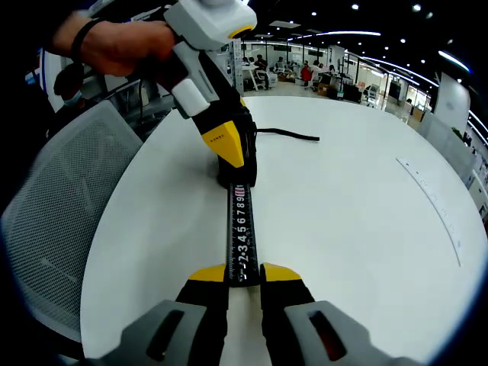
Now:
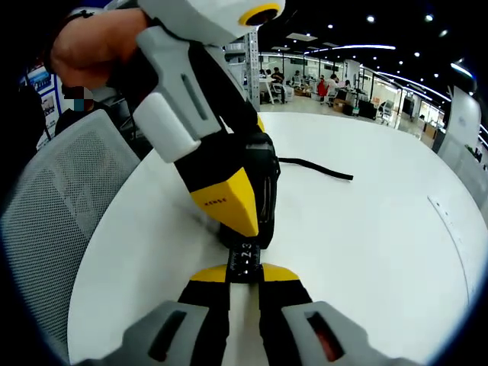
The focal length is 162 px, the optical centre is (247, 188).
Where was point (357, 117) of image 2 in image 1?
[342, 100]
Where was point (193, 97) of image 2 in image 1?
[205, 83]
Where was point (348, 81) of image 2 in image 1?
[332, 66]
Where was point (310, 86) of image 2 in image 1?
[294, 72]
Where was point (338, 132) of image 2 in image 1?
[312, 110]
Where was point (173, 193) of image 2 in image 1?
[177, 159]
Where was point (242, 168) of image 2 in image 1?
[231, 121]
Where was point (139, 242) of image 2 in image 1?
[153, 195]
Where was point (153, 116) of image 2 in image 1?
[186, 90]
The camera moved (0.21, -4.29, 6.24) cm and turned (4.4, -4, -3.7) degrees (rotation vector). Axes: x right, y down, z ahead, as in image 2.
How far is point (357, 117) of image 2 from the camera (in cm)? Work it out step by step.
Match in image 1: (342, 100)
Lens distortion: too large to triangulate
Depth by eye: about 335.5 cm
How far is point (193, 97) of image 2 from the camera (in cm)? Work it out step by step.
Match in image 1: (205, 83)
Lens distortion: too large to triangulate
Depth by eye: about 6.1 cm
